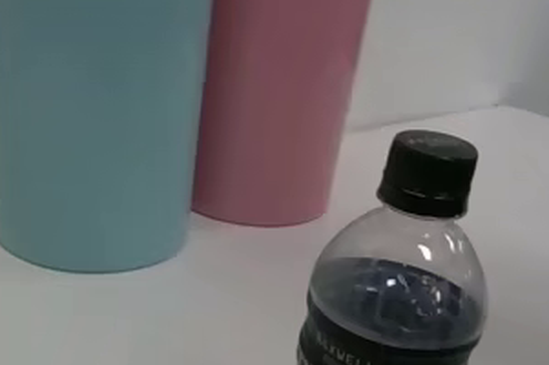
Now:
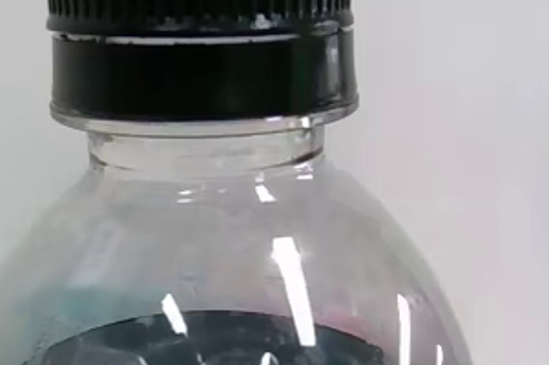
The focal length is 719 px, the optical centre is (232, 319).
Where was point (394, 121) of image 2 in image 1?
out of view
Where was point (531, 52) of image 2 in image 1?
out of view
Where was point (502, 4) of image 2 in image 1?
out of view
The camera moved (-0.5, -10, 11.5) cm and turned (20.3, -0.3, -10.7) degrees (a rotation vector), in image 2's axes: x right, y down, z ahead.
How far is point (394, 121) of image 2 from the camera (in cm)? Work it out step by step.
Same point in image 1: out of view, so can't triangulate
Depth ≈ 56.2 cm
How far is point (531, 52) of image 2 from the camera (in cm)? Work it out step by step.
Same point in image 1: out of view, so can't triangulate
Depth ≈ 61.9 cm
